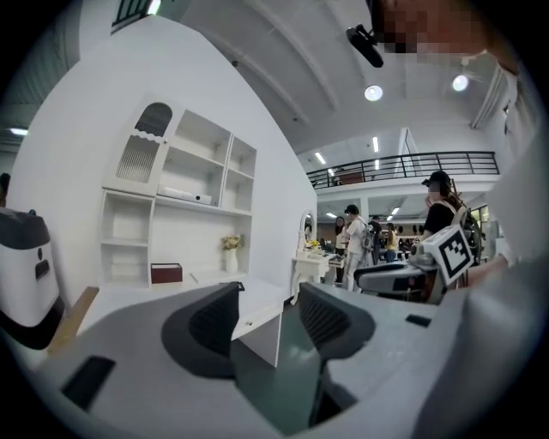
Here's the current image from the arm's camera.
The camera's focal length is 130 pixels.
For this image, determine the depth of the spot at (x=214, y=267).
101.3 cm.
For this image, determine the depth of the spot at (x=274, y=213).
159.0 cm.
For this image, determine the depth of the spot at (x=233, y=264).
100.1 cm.
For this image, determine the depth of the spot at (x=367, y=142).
424.6 cm.
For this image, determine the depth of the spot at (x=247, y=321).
52.9 cm.
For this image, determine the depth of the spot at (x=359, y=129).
387.4 cm.
